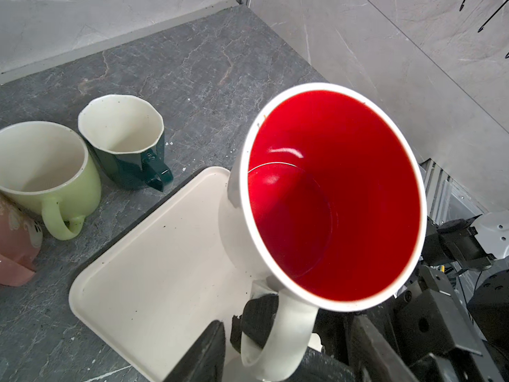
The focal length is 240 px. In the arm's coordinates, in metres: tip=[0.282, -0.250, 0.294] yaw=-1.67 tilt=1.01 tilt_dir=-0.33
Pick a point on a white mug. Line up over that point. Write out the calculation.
White mug: pixel (323, 207)
Going straight down, the gripper lands at: (287, 335)
Error right in the image ≈ 0.030 m
Error up in the image ≈ 0.067 m
Image right, in the arm's axes = (cos(yaw), sin(yaw)) = (cos(-1.67), sin(-1.67)) = (-0.099, -0.995)
Image up, in the arm's axes = (-sin(yaw), cos(yaw)) = (0.995, -0.099)
Move = error right × image right + error up × image up = 0.030 × (-0.099, -0.995) + 0.067 × (0.995, -0.099) = (0.064, -0.036) m
Goal = tip + move = (0.282, -0.250) + (0.064, -0.036) = (0.346, -0.286) m
Distance to move = √(0.064² + (-0.036)²) = 0.073 m
Already lined up (within 0.02 m)? 0.073 ≥ 0.02, so no
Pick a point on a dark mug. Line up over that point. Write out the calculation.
Dark mug: pixel (120, 124)
Going straight down, the gripper lands at: (287, 335)
Error right in the image ≈ -0.162 m
Error up in the image ≈ 0.228 m
Image right, in the arm's axes = (cos(yaw), sin(yaw)) = (cos(-1.67), sin(-1.67)) = (-0.099, -0.995)
Image up, in the arm's axes = (-sin(yaw), cos(yaw)) = (0.995, -0.099)
Move = error right × image right + error up × image up = -0.162 × (-0.099, -0.995) + 0.228 × (0.995, -0.099) = (0.243, 0.139) m
Goal = tip + move = (0.282, -0.250) + (0.243, 0.139) = (0.525, -0.111) m
Distance to move = √(0.243² + 0.139²) = 0.280 m
Already lined up (within 0.02 m)? 0.280 ≥ 0.02, so no
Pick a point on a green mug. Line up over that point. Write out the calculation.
Green mug: pixel (34, 161)
Going straight down, the gripper lands at: (287, 335)
Error right in the image ≈ -0.233 m
Error up in the image ≈ 0.167 m
Image right, in the arm's axes = (cos(yaw), sin(yaw)) = (cos(-1.67), sin(-1.67)) = (-0.099, -0.995)
Image up, in the arm's axes = (-sin(yaw), cos(yaw)) = (0.995, -0.099)
Move = error right × image right + error up × image up = -0.233 × (-0.099, -0.995) + 0.167 × (0.995, -0.099) = (0.189, 0.215) m
Goal = tip + move = (0.282, -0.250) + (0.189, 0.215) = (0.471, -0.035) m
Distance to move = √(0.189² + 0.215²) = 0.286 m
Already lined up (within 0.02 m)? 0.286 ≥ 0.02, so no
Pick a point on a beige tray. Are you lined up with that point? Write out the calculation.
Beige tray: pixel (164, 283)
Going straight down, the gripper lands at: (287, 335)
Error right in the image ≈ -0.081 m
Error up in the image ≈ 0.063 m
Image right, in the arm's axes = (cos(yaw), sin(yaw)) = (cos(-1.67), sin(-1.67)) = (-0.099, -0.995)
Image up, in the arm's axes = (-sin(yaw), cos(yaw)) = (0.995, -0.099)
Move = error right × image right + error up × image up = -0.081 × (-0.099, -0.995) + 0.063 × (0.995, -0.099) = (0.071, 0.074) m
Goal = tip + move = (0.282, -0.250) + (0.071, 0.074) = (0.353, -0.176) m
Distance to move = √(0.071² + 0.074²) = 0.103 m
Lined up (within 0.02 m)? 0.103 ≥ 0.02, so no
